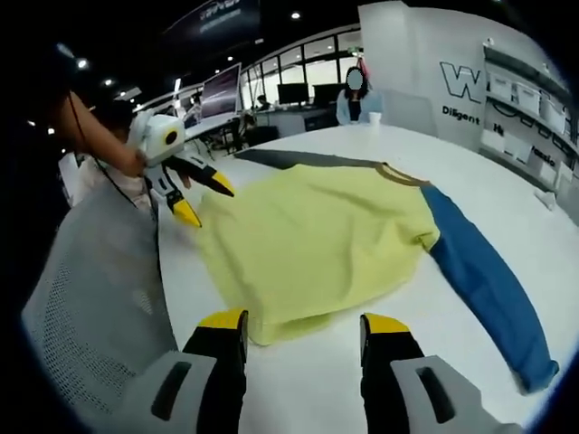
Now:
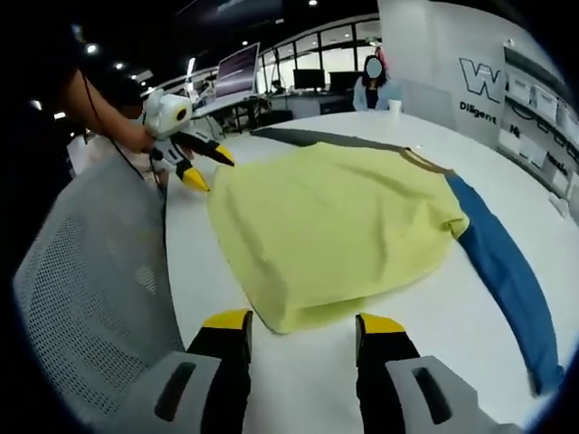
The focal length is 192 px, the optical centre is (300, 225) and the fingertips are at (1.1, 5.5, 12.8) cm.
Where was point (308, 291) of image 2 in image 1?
[283, 308]
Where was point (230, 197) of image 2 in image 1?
[215, 224]
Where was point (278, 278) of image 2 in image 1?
[257, 297]
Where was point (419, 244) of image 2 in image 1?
[387, 260]
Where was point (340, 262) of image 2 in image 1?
[311, 282]
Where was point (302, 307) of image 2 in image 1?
[279, 323]
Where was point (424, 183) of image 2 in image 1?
[396, 200]
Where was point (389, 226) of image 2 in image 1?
[357, 245]
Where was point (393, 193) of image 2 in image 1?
[365, 212]
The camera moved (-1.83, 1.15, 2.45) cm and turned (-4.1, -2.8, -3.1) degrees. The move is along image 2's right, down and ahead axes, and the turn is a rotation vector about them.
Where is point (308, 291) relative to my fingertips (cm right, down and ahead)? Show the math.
Same point in image 1: (283, 308)
Lens distortion: too large to triangulate
Estimated depth ≈ 14.7 cm
Right of the camera = (x - centre x) * depth / focal length = (308 - 300) * 14.7 / 192 = 0.6 cm
Down from the camera = (y - centre y) * depth / focal length = (291 - 225) * 14.7 / 192 = 5.1 cm
Offset = (right, down, depth) - fingertips = (0.6, 5.1, 14.7) - (1.1, 5.5, 12.8) = (-0.5, -0.4, 1.9) cm
Between the fingers? no
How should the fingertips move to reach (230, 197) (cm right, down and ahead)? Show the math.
Same point in image 1: (215, 224)
Lens distortion: small
Without the rotation = (215, 224) rotated by (4.1, 2.8, 3.1) degrees = (226, 206)
Parallax in y = 206 - 197 = 9 px, too small to triangulate
Estimated depth ≈ 26.0 cm
Right of the camera ≈ -10.1 cm
Down from the camera ≈ -4.1 cm
Offset = (right, down, depth) - fingertips = (-10.1, -4.1, 26.0) - (1.1, 5.5, 12.8) = (-11.2, -9.6, 13.2) cm
Between the fingers? no
